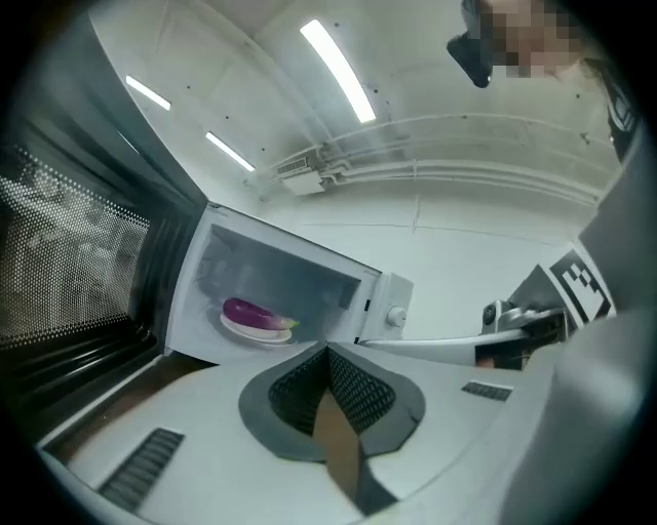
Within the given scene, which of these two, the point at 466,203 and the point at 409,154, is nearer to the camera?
the point at 466,203

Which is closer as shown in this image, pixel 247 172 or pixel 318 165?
pixel 318 165

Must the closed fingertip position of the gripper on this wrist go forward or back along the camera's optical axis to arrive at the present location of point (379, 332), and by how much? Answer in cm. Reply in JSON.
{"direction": "forward", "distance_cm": 16.5}

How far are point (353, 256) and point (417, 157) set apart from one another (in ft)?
6.53

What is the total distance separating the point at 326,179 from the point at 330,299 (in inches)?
113.68

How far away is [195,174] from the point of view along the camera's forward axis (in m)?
2.63

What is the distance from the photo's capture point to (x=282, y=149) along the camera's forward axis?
2.75 m

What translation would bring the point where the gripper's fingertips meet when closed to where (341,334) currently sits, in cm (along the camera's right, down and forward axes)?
(1.8, 9.4, 18.4)

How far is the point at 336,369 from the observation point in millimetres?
87

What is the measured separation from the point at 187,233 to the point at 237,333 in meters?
0.18

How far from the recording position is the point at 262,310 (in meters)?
0.30

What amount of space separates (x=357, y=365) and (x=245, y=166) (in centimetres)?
371.5

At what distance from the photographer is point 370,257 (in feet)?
7.07

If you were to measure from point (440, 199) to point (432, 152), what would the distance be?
816 mm

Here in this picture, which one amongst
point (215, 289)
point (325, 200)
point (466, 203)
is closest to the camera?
point (215, 289)

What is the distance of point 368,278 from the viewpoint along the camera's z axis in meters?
0.30

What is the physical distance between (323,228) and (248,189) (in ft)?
9.19

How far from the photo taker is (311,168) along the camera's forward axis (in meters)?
2.53

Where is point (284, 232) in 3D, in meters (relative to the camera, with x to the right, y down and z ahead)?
(-0.069, -0.047, 0.236)

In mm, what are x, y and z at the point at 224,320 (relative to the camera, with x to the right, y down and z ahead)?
(-193, 109, 245)

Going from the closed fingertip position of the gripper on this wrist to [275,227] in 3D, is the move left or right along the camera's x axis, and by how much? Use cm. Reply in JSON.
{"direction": "left", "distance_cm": 9.0}

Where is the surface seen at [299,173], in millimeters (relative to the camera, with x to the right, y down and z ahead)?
(-570, -1719, 2742)

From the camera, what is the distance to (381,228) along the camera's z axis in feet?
7.31

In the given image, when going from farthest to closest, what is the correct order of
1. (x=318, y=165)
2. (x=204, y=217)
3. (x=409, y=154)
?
(x=318, y=165) > (x=409, y=154) > (x=204, y=217)

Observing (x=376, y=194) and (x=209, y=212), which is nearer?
(x=209, y=212)

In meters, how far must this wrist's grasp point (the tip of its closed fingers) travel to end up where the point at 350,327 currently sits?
0.19

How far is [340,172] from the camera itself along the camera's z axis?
7.774ft
